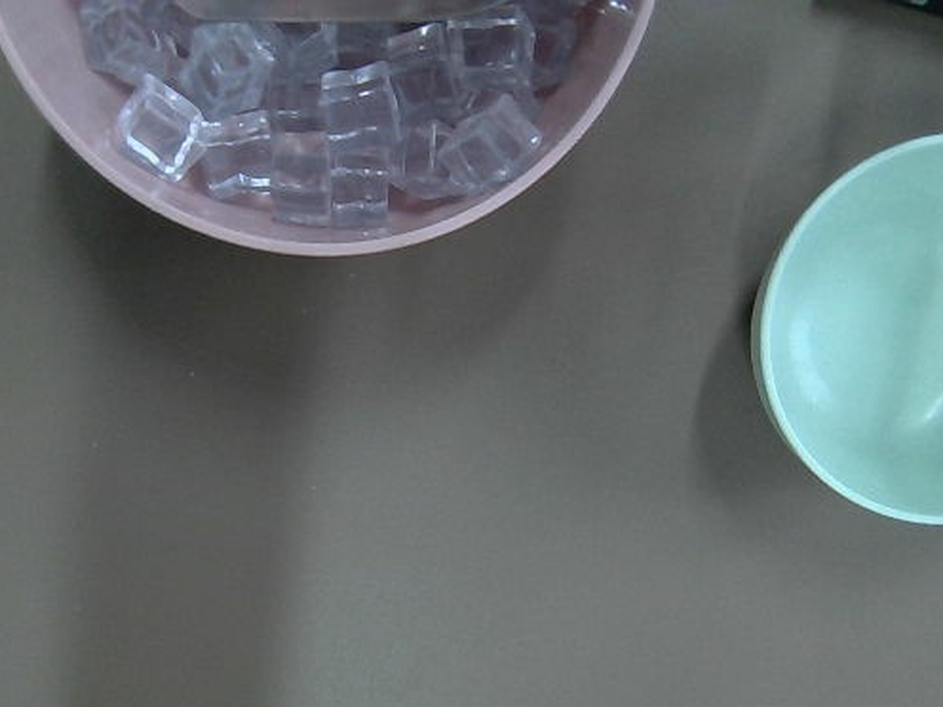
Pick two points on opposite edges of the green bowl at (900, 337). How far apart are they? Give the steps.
True size: about 12.9 cm
Edge pixels: (898, 147), (898, 517)
Size in the image = 517 - 147 = 370 px
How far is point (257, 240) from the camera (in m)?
0.255
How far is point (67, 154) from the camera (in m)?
0.345
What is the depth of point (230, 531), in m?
0.362
